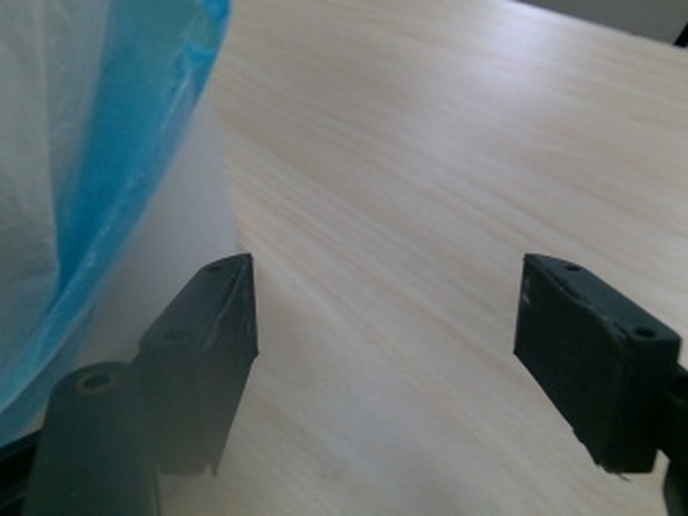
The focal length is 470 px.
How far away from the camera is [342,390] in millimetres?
172

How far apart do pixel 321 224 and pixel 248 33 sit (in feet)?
0.725

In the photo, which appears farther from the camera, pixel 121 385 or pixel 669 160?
pixel 669 160

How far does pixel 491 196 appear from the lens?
0.240 metres

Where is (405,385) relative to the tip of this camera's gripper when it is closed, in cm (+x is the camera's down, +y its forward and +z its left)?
(4.1, 6.1, -1.3)

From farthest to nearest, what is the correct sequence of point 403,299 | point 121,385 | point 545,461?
point 403,299
point 545,461
point 121,385

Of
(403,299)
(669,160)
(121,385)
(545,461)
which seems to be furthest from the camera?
(669,160)

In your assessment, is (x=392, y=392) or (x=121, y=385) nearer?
(x=121, y=385)

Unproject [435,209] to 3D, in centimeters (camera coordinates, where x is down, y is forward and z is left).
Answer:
(-2.4, 23.4, -4.6)

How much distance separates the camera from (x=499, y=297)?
0.198 metres

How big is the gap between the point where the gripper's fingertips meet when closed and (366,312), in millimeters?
84

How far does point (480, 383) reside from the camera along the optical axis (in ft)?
0.568

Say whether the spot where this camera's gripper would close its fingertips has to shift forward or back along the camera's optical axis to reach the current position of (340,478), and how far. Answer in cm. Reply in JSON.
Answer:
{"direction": "forward", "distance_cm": 4.0}

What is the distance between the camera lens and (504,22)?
14.81 inches

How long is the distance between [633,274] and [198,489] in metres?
0.196

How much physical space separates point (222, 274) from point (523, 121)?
0.250 metres

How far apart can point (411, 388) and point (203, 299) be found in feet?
0.364

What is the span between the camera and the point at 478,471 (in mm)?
153

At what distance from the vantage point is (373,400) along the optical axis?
0.556ft

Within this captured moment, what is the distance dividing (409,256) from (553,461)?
0.099 m

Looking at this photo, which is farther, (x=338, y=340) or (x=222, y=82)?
(x=222, y=82)

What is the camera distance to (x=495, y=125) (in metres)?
0.280

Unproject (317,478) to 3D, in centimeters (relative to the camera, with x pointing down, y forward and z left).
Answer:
(7.2, 15.2, 0.9)

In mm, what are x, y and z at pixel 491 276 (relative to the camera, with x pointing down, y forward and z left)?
(8, 206, -65)

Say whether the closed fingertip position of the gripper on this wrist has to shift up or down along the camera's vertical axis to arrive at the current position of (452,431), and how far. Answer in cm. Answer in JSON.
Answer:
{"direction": "down", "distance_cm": 5.4}

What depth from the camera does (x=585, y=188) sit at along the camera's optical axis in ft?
0.797

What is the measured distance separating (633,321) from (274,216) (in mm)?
181
